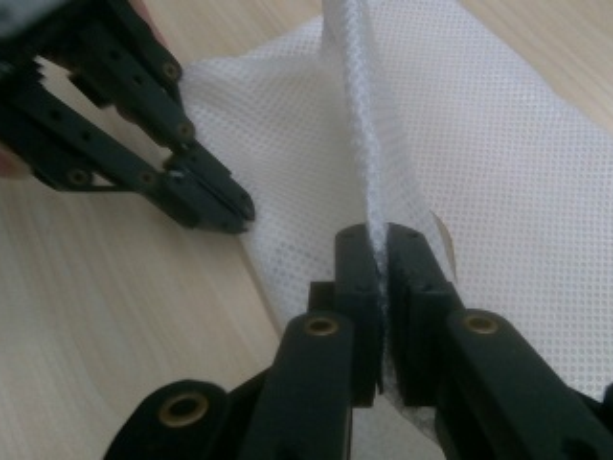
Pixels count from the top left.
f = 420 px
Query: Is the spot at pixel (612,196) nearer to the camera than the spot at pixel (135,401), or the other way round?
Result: The spot at pixel (135,401).
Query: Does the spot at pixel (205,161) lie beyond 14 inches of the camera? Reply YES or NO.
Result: NO.
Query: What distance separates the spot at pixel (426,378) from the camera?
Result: 3.0 inches.
